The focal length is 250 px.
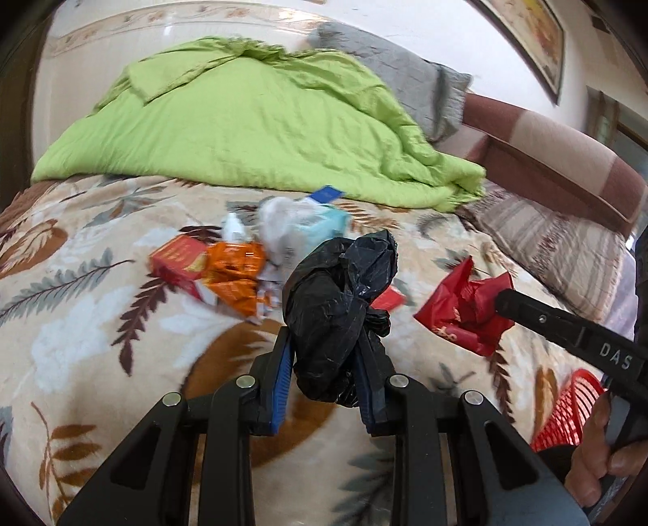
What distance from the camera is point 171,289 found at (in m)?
0.211

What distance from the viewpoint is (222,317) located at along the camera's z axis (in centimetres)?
20.5

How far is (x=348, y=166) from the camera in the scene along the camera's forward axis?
57.1 cm

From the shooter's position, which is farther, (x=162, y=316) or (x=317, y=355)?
(x=162, y=316)

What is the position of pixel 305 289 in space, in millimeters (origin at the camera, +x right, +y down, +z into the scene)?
(-7, 8, 103)

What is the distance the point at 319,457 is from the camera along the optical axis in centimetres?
12.6

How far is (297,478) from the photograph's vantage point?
11.1 centimetres

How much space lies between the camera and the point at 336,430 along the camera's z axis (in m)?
0.145

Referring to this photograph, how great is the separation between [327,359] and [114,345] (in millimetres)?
174

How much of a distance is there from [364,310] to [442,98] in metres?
1.062

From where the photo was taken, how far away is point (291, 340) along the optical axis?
0.104 metres

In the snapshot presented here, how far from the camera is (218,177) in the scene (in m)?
0.432

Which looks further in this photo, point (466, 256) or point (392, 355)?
point (466, 256)

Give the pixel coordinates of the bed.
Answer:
(81, 324)

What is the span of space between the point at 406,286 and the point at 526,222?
59.5 cm

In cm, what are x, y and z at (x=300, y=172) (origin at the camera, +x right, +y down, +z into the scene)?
(-4.7, -20.4, 49.6)

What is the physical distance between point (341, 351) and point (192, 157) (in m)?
0.479

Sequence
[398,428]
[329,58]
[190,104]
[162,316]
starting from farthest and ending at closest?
[329,58] → [190,104] → [162,316] → [398,428]

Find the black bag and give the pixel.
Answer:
[338,300]
